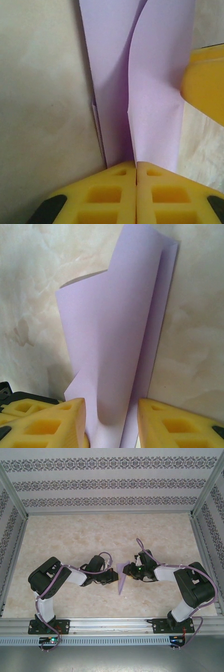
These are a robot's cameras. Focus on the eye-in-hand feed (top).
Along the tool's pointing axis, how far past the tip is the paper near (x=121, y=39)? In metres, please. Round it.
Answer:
Roughly 0.01 metres.
